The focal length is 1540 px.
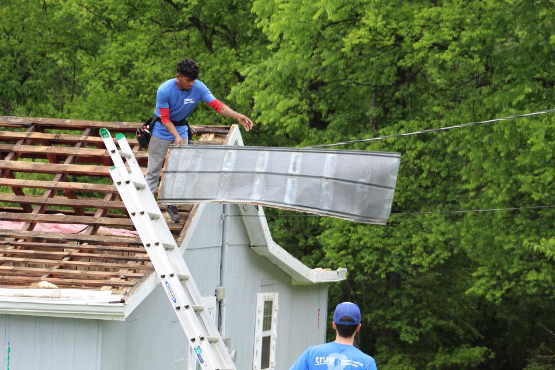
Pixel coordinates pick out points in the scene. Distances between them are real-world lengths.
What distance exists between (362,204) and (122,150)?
10.8ft

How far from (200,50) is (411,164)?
45.5 feet

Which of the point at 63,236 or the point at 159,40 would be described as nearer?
the point at 63,236

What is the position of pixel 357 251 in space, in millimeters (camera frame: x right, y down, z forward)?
(2062, 1720, 39656)

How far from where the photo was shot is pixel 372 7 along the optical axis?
34.1m

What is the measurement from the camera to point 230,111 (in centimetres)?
1772

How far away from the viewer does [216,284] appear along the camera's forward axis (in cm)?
2261

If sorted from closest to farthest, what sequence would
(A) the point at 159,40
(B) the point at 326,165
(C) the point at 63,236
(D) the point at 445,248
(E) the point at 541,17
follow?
(B) the point at 326,165 → (C) the point at 63,236 → (E) the point at 541,17 → (D) the point at 445,248 → (A) the point at 159,40

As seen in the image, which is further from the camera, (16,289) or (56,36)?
(56,36)

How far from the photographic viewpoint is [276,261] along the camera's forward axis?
2659 centimetres

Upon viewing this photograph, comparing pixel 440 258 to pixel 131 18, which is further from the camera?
pixel 131 18

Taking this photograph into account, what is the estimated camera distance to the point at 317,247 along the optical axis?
45.3 metres

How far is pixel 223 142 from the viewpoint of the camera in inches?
853

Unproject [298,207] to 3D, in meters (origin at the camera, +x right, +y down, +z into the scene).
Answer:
(0.18, 0.19, 13.33)

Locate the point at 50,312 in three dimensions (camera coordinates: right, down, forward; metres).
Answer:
(-2.23, 1.25, 15.09)

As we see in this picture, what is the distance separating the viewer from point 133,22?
162ft

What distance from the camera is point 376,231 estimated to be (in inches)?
1470

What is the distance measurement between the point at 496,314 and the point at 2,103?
18038mm

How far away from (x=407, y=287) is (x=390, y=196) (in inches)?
1227

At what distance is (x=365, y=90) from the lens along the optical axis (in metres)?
39.9

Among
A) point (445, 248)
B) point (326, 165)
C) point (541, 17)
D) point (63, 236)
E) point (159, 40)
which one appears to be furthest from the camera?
point (159, 40)

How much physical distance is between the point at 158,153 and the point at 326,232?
20.0 meters

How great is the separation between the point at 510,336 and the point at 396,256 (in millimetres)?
14629
